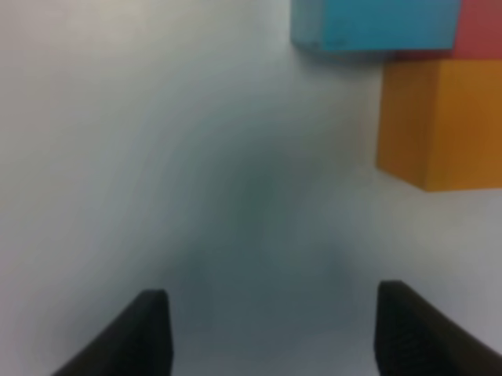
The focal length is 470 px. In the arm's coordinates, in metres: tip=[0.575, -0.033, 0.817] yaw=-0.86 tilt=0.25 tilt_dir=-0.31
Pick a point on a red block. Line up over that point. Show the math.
Red block: at (478, 41)
Where the gripper would land: (223, 223)
Offset right in the image ~ 0.069 m
Offset up in the image ~ 0.067 m
Image right, in the arm's axes = (cos(yaw), sin(yaw)) = (cos(-0.86), sin(-0.86)) = (0.652, -0.758)
Image up, in the arm's axes = (-sin(yaw), cos(yaw)) = (0.758, 0.652)
Move = offset right * image right + offset up * image up = 0.069 * (0.652, -0.758) + 0.067 * (0.758, 0.652) = (0.096, -0.009) m
New position = tip + move = (0.575, -0.033) + (0.096, -0.009) = (0.671, -0.042) m
Distance to move = sqrt(0.096**2 + (-0.009)**2) = 0.096 m
Already lined up (within 0.02 m)? 0.096 >= 0.02, so no
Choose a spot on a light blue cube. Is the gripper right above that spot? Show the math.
Light blue cube: at (325, 25)
Where the gripper would land: (223, 223)
Offset right in the image ~ 0.023 m
Offset up in the image ~ 0.071 m
Image right, in the arm's axes = (cos(yaw), sin(yaw)) = (cos(-0.86), sin(-0.86)) = (0.652, -0.758)
Image up, in the arm's axes = (-sin(yaw), cos(yaw)) = (0.758, 0.652)
Move = offset right * image right + offset up * image up = 0.023 * (0.652, -0.758) + 0.071 * (0.758, 0.652) = (0.069, 0.029) m
New position = tip + move = (0.575, -0.033) + (0.069, 0.029) = (0.644, -0.004) m
Distance to move = sqrt(0.069**2 + 0.029**2) = 0.075 m
Lined up (within 0.02 m)? 0.075 >= 0.02, so no
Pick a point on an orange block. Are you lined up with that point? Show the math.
Orange block: at (440, 140)
Where the gripper would land: (223, 223)
Offset right in the image ~ 0.061 m
Offset up in the image ~ 0.037 m
Image right, in the arm's axes = (cos(yaw), sin(yaw)) = (cos(-0.86), sin(-0.86)) = (0.652, -0.758)
Image up, in the arm's axes = (-sin(yaw), cos(yaw)) = (0.758, 0.652)
Move = offset right * image right + offset up * image up = 0.061 * (0.652, -0.758) + 0.037 * (0.758, 0.652) = (0.068, -0.022) m
New position = tip + move = (0.575, -0.033) + (0.068, -0.022) = (0.643, -0.055) m
Distance to move = sqrt(0.068**2 + (-0.022)**2) = 0.071 m
Lined up (within 0.02 m)? 0.071 >= 0.02, so no
